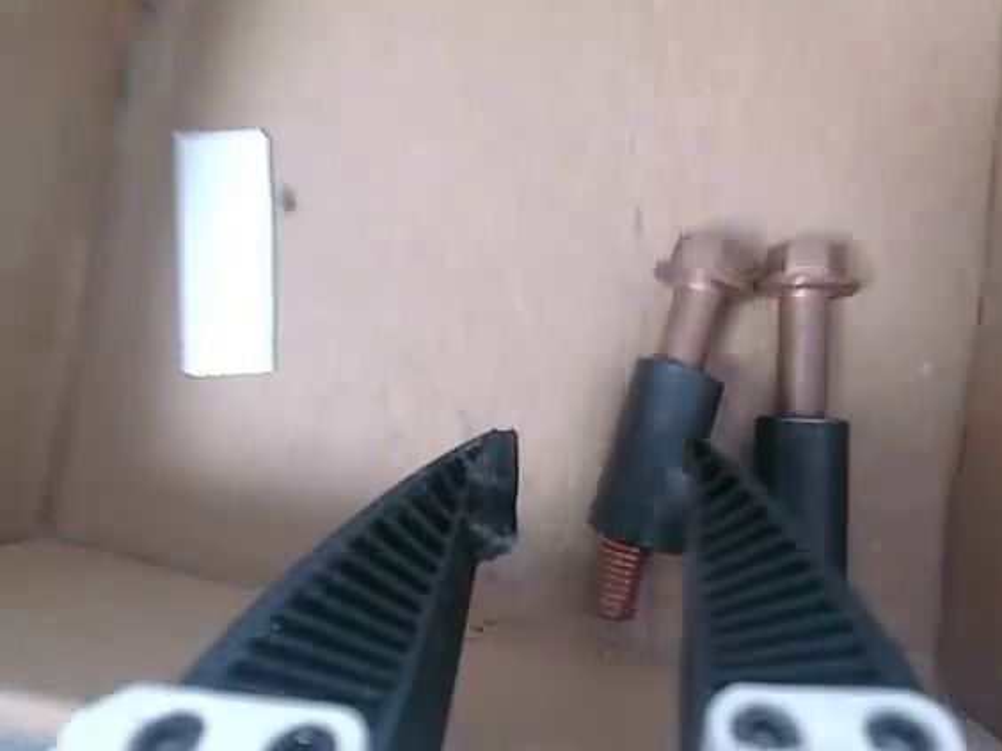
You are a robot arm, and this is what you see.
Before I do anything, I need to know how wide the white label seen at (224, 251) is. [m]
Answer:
0.019 m
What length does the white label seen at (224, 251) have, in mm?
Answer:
52 mm
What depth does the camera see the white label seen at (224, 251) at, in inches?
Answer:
6.6 in
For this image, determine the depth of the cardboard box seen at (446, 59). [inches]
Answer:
6.9 in
